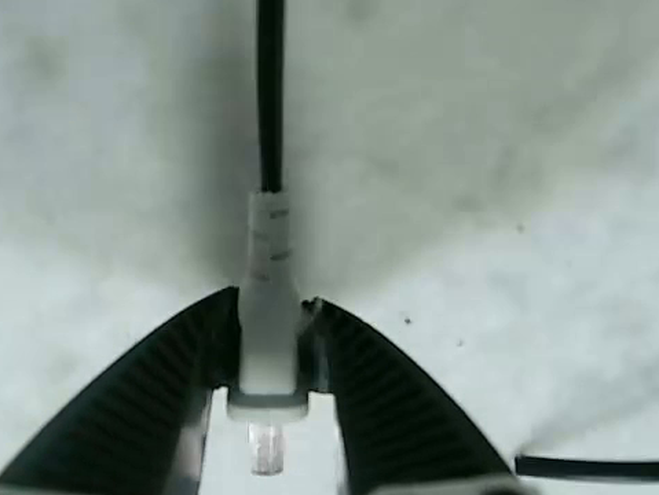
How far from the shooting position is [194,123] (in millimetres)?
107

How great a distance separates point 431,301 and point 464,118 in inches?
1.64

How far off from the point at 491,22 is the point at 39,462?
100mm

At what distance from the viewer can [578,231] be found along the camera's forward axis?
13.9 cm

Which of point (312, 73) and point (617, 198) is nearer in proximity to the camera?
point (312, 73)

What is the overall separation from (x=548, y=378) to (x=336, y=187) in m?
0.079

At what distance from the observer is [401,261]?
0.434 ft

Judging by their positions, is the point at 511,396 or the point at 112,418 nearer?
the point at 112,418

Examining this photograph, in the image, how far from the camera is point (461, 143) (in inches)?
4.76

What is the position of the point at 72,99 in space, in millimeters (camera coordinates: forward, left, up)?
(99, 42, 24)

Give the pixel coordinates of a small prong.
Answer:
(264, 451)

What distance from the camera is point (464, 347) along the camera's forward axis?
0.148 m

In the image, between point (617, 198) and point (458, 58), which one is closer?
point (458, 58)

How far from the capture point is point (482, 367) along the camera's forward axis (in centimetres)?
15.3

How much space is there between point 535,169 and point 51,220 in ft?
0.306

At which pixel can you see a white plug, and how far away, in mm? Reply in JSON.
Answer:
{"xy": [268, 358], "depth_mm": 120}

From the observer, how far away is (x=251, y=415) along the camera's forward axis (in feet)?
0.401

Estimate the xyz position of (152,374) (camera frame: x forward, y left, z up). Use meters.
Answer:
(0.103, 0.030, -0.021)

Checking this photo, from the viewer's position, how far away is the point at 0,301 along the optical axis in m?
0.115
